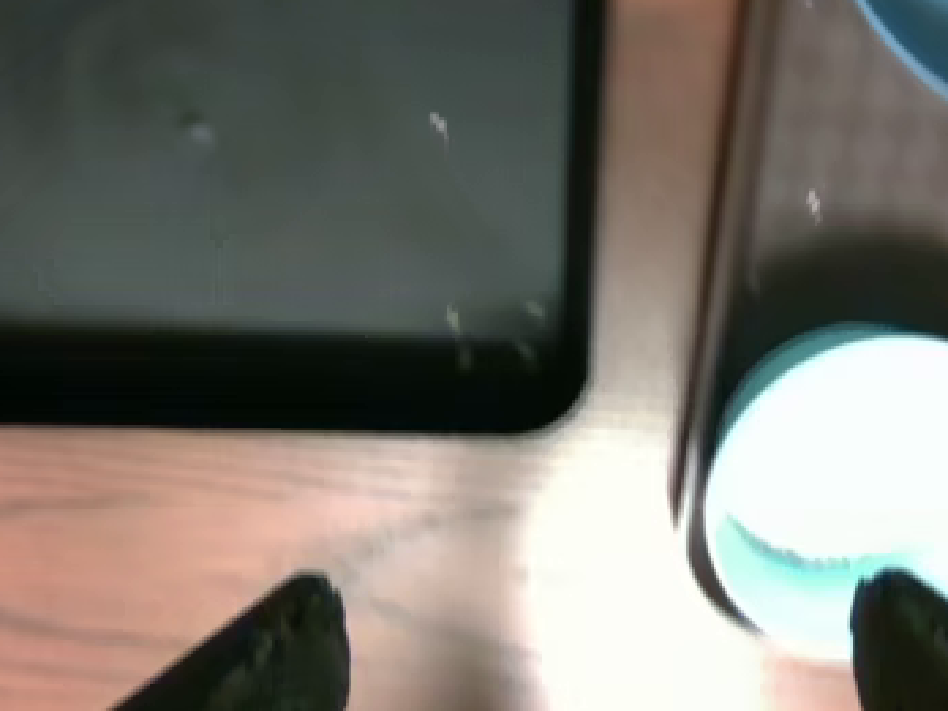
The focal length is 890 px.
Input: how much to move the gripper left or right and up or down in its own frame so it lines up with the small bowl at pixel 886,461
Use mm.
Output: Move the gripper 114 millimeters to the right and 134 millimeters down.
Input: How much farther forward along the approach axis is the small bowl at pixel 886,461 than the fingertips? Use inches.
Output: That'd be 8 inches.
